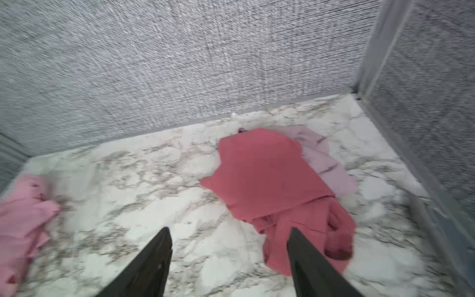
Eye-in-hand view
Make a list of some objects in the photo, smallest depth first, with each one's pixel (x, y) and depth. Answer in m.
pink cloth: [325, 223]; 0.237 m
red cloth: [263, 177]; 0.271 m
pink cloth: [316, 149]; 0.387 m

